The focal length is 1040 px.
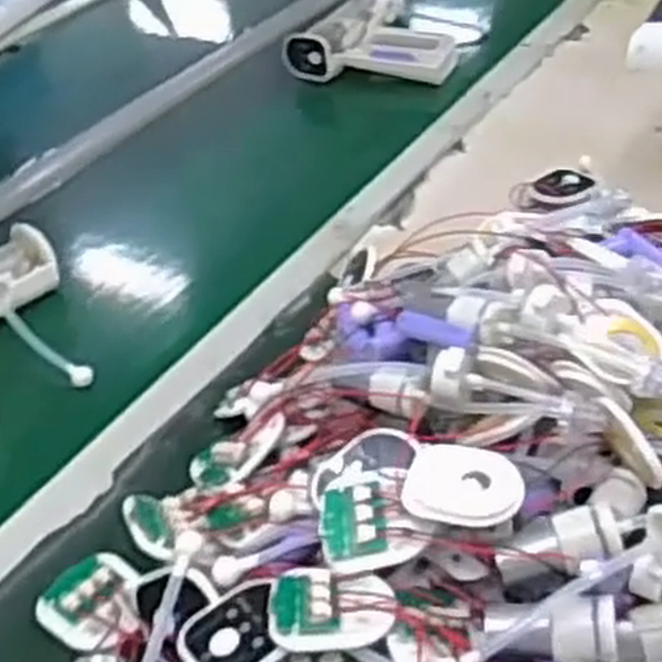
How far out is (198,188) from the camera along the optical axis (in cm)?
124.3

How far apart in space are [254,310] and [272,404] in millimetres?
174

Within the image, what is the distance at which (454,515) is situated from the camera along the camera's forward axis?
1.692 ft

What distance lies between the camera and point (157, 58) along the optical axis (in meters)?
1.651

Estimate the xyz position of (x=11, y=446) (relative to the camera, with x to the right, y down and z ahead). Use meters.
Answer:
(-0.234, 0.082, 0.814)

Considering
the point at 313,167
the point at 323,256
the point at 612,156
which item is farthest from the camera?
the point at 313,167

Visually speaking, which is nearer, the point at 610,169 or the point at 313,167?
the point at 610,169

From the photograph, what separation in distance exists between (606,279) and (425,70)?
0.559 m

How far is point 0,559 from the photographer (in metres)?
0.630

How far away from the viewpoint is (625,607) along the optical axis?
52.3 cm

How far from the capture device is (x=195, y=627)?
1.695 ft

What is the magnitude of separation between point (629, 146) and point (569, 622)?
56.5cm

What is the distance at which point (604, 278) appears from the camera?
597mm

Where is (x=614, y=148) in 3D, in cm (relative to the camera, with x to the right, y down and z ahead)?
(26.3, -16.9, 93.3)

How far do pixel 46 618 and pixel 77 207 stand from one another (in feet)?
2.053

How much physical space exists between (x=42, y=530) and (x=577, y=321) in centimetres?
33.3

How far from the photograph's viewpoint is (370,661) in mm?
492

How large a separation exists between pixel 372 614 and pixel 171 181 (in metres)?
0.802

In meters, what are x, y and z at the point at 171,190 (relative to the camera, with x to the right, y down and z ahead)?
(-0.183, -0.166, 1.226)

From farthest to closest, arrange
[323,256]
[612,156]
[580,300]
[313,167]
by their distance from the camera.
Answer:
1. [313,167]
2. [612,156]
3. [323,256]
4. [580,300]

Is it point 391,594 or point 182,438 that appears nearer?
point 391,594

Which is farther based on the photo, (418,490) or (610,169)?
(610,169)

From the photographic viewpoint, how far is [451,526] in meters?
0.517
